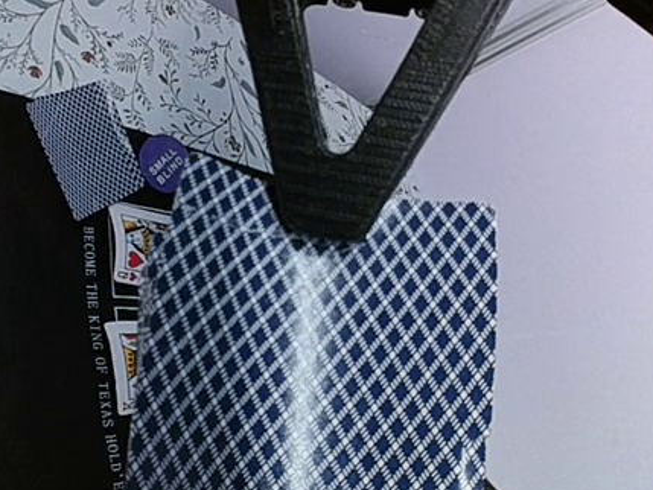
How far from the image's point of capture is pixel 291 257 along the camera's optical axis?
0.265 feet

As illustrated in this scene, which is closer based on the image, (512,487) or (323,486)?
(323,486)

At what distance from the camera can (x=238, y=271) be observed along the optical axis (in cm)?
7.8

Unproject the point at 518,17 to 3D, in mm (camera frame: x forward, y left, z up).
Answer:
(712, -298, 350)

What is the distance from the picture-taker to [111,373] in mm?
297

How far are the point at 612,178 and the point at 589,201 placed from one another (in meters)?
0.04

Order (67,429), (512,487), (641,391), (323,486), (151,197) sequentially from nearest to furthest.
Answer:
(323,486), (67,429), (151,197), (641,391), (512,487)

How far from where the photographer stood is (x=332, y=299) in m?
0.08

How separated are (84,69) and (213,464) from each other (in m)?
0.39

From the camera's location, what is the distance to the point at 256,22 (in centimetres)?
8.7

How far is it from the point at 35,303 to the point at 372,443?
26.9 cm

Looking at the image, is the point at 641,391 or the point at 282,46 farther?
the point at 641,391

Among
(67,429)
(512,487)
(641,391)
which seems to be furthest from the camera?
(512,487)

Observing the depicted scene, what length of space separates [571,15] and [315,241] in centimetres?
78.6

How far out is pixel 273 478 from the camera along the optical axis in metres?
0.07

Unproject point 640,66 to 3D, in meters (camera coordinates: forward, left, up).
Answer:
(0.611, -0.444, 0.250)

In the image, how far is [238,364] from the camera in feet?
0.24

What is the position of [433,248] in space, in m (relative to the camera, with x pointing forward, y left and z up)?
(0.085, -0.018, -0.001)

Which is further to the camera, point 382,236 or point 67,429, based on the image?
point 67,429

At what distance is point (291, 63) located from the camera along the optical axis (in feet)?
0.29

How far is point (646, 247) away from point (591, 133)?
0.586ft

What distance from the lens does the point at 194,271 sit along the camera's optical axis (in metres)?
0.08
